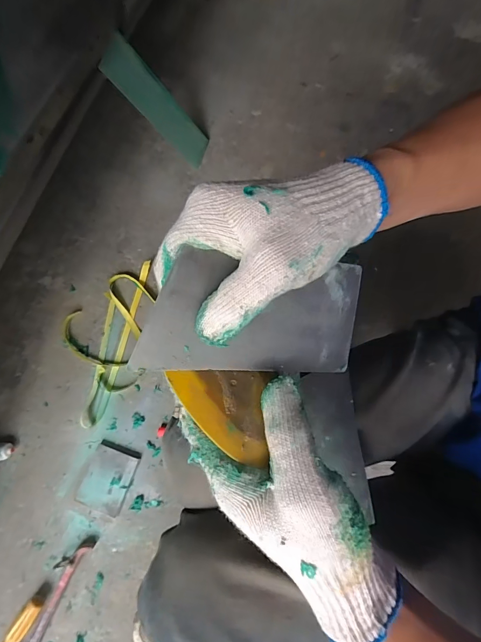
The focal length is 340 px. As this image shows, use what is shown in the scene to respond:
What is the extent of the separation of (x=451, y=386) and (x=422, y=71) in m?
0.985

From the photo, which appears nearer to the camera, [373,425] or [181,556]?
[181,556]

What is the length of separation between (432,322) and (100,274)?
74.2 centimetres

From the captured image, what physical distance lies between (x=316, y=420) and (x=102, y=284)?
69.8 centimetres

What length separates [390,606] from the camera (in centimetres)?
18.1

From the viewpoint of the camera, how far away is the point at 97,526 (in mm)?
702

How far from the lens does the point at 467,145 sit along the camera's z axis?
22.1cm

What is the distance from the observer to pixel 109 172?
902 millimetres

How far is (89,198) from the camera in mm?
886

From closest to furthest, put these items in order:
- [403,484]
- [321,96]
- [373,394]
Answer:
[373,394], [403,484], [321,96]

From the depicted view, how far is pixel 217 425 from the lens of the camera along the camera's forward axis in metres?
0.192

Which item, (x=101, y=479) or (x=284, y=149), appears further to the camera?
(x=284, y=149)

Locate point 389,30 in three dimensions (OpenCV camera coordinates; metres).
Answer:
(0.419, -0.817, 0.960)

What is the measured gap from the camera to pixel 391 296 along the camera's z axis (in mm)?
916

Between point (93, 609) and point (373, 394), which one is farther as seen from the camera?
point (93, 609)

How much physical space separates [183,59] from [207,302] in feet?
4.340

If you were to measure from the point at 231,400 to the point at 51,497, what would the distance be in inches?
28.40

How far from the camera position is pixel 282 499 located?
0.561 feet

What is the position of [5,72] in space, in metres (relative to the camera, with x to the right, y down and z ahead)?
(-0.348, -0.368, 0.509)

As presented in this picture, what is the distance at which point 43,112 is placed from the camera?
1.963 ft

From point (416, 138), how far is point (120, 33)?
74.9cm

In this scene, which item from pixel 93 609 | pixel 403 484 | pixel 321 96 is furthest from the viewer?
pixel 321 96

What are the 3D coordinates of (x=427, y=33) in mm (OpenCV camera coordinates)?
(556, -852, 1011)
